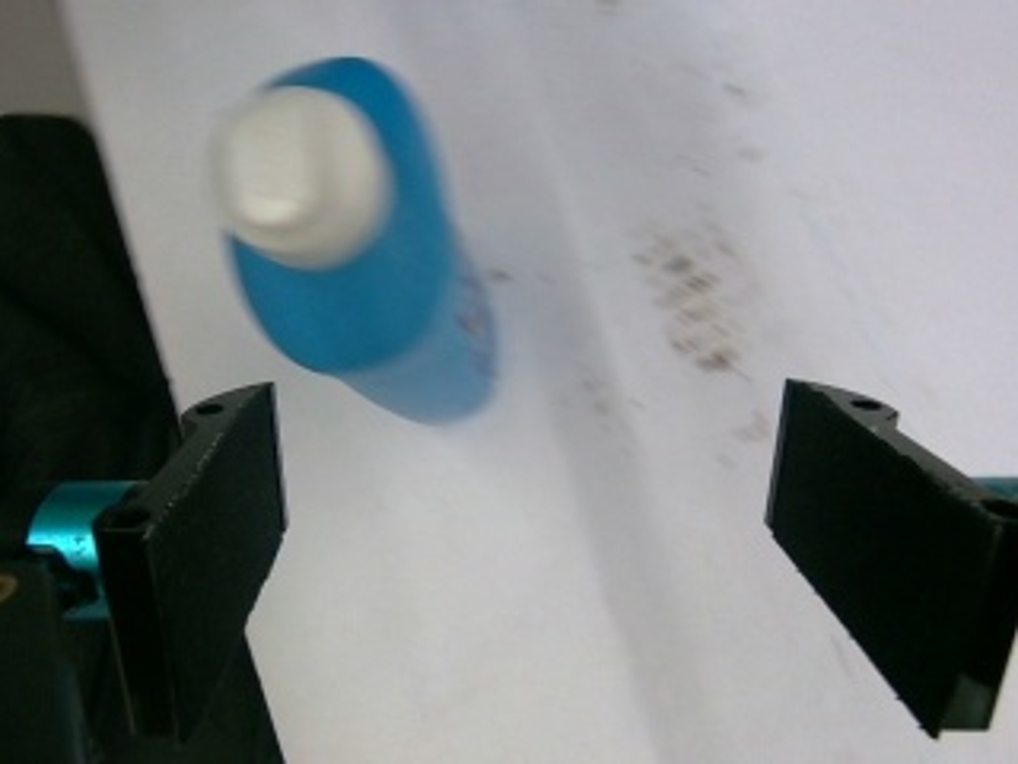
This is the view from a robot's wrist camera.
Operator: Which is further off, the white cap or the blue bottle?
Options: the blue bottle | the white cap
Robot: the blue bottle
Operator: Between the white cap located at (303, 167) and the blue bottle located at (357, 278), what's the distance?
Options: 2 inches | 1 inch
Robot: 1 inch
